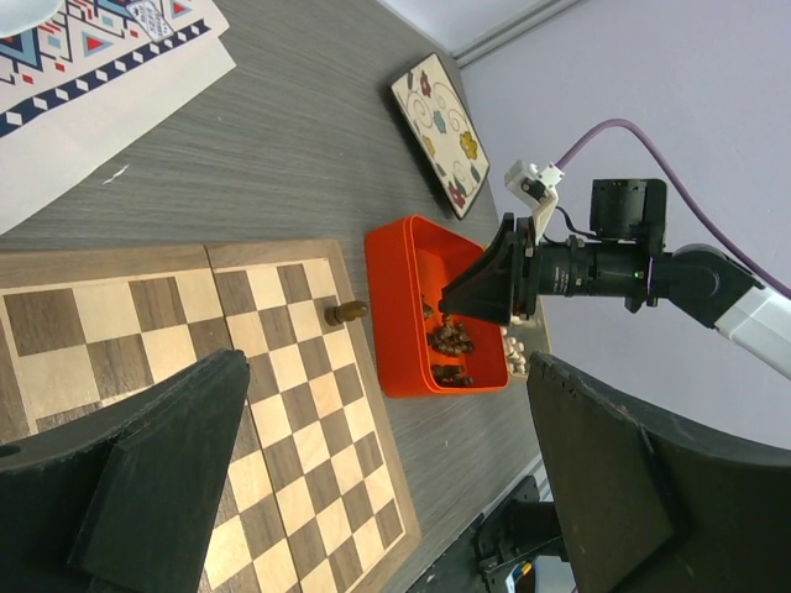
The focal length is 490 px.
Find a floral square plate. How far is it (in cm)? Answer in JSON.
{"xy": [433, 108], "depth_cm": 72.4}
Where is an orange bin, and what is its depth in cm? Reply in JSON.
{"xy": [397, 247], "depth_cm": 49.1}
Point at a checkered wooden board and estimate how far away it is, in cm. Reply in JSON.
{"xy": [317, 513], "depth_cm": 34.6}
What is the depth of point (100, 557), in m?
0.074
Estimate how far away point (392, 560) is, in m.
0.398
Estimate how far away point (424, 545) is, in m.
0.476
